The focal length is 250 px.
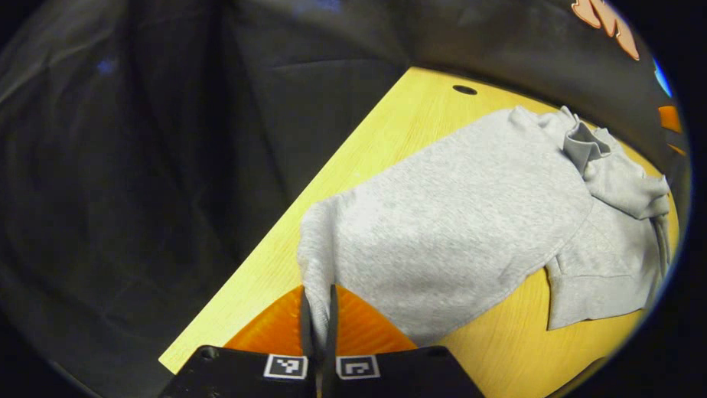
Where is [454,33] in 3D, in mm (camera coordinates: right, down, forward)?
(246, -414, 398)

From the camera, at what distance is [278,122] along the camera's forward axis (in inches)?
24.53

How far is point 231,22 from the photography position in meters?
0.366

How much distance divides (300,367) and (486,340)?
0.458 feet

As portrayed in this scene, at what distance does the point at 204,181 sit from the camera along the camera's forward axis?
46.2 cm

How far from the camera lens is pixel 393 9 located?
38.7cm

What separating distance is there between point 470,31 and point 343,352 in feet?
2.070

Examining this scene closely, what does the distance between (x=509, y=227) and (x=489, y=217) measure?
2.2 centimetres

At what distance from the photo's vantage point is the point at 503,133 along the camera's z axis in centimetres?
28.2

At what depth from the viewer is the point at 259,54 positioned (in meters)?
0.460

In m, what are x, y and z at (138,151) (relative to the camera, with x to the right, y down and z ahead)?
(-0.342, -0.084, 0.274)

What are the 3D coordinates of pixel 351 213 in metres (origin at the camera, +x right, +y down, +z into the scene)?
(-0.001, 0.013, 0.195)

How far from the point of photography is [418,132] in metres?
0.313

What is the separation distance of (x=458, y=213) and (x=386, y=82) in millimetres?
499

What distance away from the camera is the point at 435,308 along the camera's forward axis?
0.140m

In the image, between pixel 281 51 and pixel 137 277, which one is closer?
pixel 137 277

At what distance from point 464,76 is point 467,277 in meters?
0.579

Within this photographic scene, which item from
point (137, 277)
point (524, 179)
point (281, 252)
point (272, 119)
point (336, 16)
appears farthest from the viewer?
point (272, 119)

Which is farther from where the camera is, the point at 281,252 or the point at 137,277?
the point at 137,277

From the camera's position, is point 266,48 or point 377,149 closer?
point 377,149

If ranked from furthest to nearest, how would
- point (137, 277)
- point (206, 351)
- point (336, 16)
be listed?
point (336, 16) > point (137, 277) > point (206, 351)

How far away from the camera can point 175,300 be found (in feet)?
1.238

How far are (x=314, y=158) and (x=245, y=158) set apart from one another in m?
0.211
